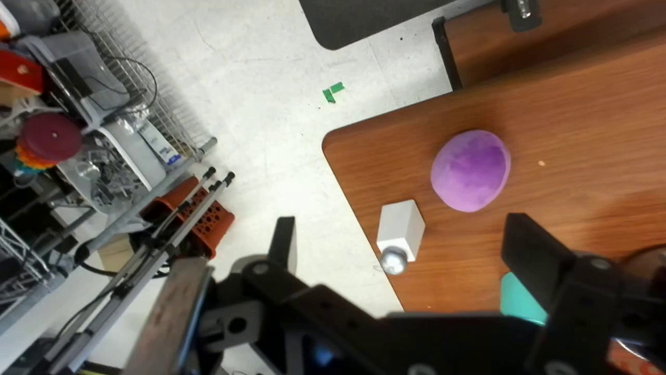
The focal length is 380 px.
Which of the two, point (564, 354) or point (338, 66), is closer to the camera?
point (564, 354)

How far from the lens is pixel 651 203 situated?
0.322 meters

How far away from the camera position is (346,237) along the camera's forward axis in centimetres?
159.8

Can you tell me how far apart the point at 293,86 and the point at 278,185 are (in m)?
0.435

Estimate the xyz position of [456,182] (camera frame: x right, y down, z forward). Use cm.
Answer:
(9.6, -0.5, 30.1)

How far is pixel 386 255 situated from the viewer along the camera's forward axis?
1.203ft

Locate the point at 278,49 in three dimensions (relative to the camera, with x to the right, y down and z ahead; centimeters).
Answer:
(-18.1, -44.3, 120.9)

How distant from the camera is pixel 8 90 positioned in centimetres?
107.5

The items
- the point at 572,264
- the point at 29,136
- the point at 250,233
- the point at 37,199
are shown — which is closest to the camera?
the point at 572,264

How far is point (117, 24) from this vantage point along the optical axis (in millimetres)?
1324

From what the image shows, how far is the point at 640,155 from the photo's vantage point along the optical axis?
30.4 centimetres

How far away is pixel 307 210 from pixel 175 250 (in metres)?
0.520

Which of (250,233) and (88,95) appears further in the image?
(250,233)

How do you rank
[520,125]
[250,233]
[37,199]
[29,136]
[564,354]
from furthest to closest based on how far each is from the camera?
[250,233]
[37,199]
[29,136]
[520,125]
[564,354]

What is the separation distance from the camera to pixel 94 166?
1.320 m

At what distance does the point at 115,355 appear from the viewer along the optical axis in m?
2.940

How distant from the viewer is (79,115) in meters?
1.173

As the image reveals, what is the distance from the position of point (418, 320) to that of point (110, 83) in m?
1.453

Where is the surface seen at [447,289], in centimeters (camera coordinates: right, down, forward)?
(13.2, 11.7, 44.8)

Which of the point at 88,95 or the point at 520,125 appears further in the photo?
the point at 88,95

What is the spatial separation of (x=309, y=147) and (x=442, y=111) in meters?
1.080

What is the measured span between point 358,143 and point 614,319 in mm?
300

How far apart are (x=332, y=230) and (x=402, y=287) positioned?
1135 mm
